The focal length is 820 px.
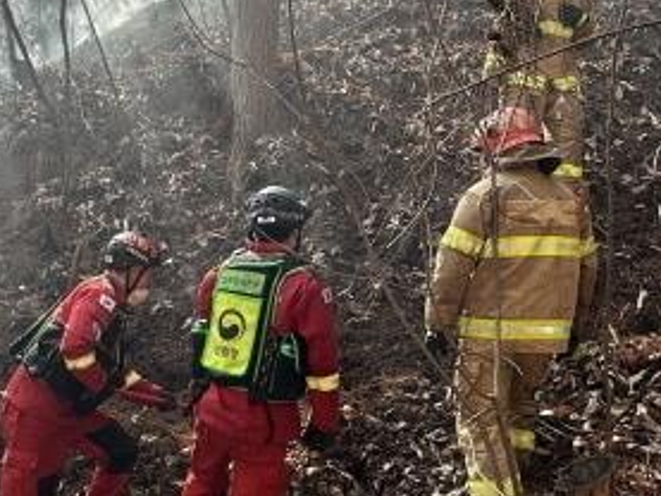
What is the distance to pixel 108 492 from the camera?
210 inches

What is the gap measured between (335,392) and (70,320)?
1.71 m

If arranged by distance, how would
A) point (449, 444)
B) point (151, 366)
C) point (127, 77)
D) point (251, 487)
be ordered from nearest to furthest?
point (251, 487), point (449, 444), point (151, 366), point (127, 77)

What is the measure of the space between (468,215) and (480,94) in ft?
7.74

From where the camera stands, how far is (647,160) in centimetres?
734

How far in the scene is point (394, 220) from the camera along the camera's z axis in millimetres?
7036

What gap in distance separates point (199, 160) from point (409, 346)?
131 inches

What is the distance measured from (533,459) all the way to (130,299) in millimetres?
2748

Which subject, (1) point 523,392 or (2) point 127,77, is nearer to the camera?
(1) point 523,392

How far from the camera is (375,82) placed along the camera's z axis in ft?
28.8

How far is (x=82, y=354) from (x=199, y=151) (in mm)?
3933

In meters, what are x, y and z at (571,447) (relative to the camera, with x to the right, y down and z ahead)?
(1.45, 1.24, 5.08)

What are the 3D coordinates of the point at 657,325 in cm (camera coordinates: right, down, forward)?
(230, 57, 600)

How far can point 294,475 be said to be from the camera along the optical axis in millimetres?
5262

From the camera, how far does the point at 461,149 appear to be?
7486 millimetres

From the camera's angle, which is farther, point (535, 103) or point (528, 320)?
point (535, 103)

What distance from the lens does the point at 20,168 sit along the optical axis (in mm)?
8922

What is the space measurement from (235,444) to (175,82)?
6.15 metres

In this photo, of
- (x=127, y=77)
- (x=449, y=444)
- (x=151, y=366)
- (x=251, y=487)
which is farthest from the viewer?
(x=127, y=77)

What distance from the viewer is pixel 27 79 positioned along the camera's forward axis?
31.2 feet

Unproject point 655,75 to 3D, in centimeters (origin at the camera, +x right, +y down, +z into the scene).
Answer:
(312, -166, 839)

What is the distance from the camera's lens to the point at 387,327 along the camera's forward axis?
638 cm

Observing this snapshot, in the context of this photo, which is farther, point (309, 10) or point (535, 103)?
point (309, 10)
